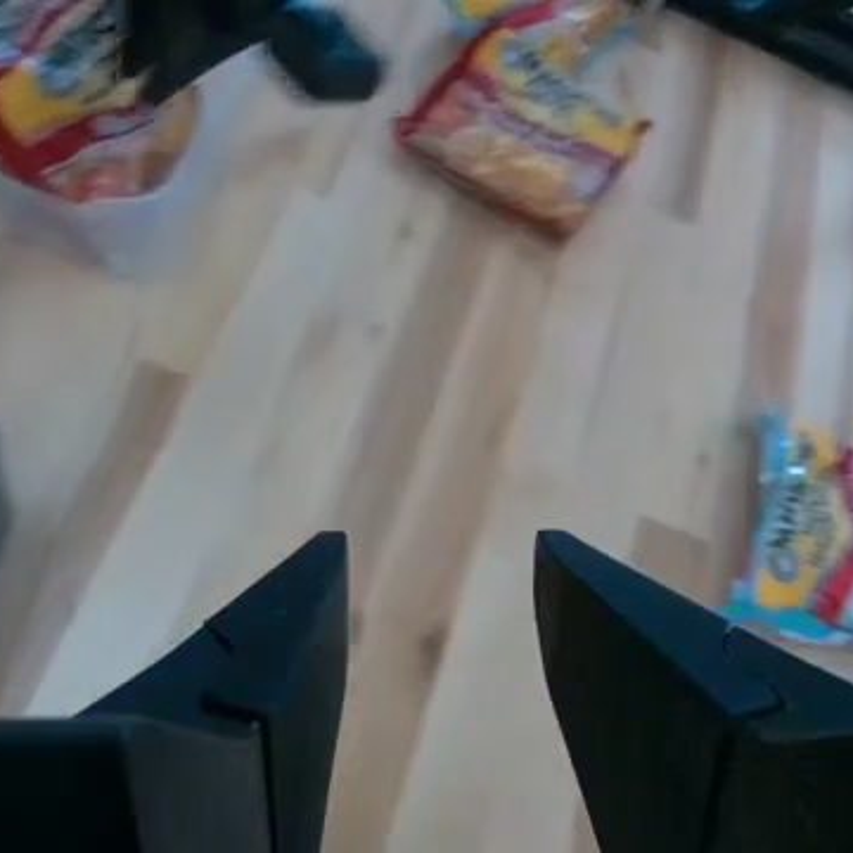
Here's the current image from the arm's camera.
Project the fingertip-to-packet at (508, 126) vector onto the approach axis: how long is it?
roughly 17.1 inches
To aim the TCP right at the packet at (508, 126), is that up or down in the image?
up
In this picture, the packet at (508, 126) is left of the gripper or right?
right
